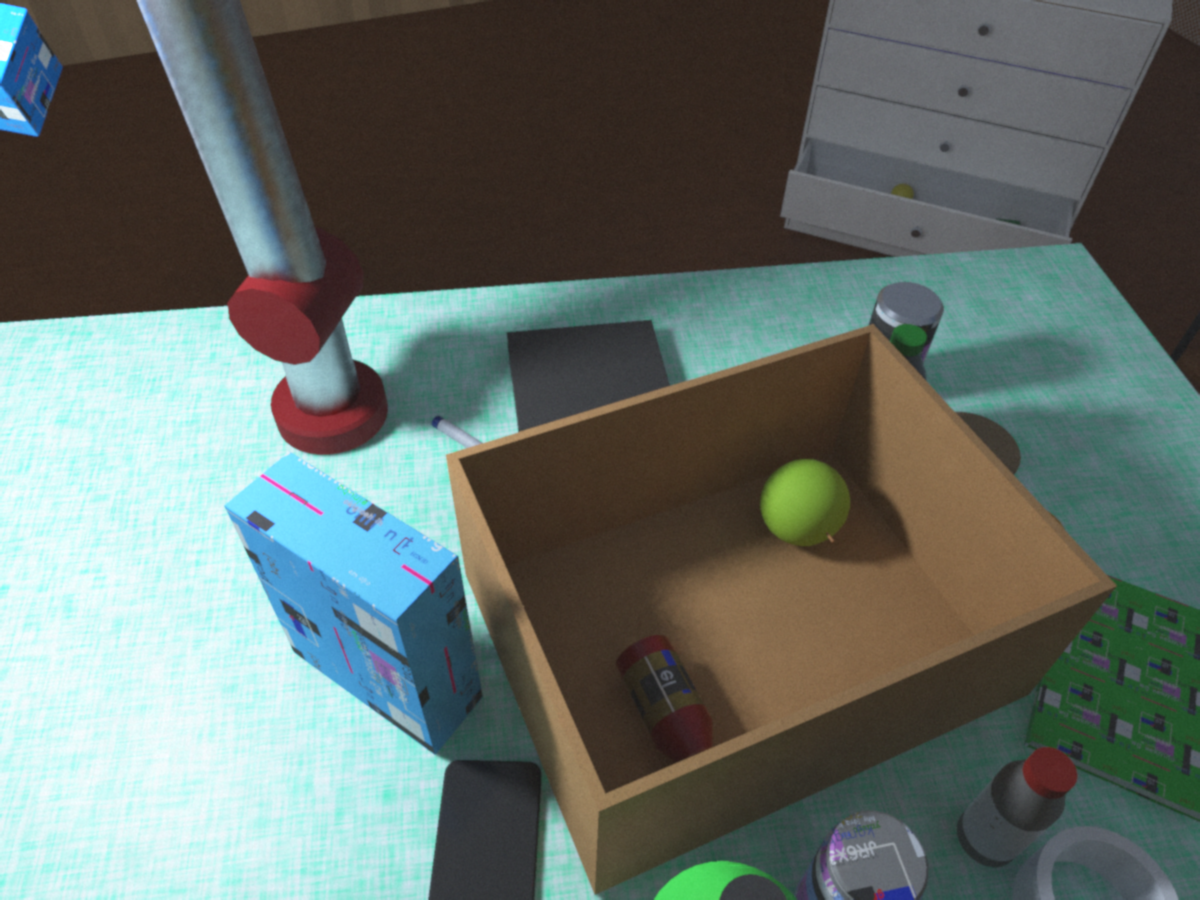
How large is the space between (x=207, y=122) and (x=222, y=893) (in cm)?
56.6

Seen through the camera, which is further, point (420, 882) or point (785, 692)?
point (785, 692)

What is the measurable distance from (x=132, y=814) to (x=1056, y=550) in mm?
725

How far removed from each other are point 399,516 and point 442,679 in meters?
0.247

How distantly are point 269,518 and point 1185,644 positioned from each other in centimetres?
76.3

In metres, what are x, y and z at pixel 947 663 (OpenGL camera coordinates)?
(0.233, -0.143, -0.622)

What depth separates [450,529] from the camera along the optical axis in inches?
34.90

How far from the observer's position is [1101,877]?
0.690m

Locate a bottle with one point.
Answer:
(666, 698)

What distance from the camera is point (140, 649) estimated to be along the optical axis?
0.798 m

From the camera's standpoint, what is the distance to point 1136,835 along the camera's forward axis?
71.0 centimetres

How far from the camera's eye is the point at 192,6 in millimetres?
632

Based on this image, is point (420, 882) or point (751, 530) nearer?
point (420, 882)

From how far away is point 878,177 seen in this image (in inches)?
102.64

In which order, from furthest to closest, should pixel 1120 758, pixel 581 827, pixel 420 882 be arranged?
1. pixel 1120 758
2. pixel 420 882
3. pixel 581 827

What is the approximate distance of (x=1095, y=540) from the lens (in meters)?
0.891

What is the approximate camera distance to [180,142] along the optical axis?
119.44 inches

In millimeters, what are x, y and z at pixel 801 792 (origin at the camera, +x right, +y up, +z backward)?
(154, -261, -707)
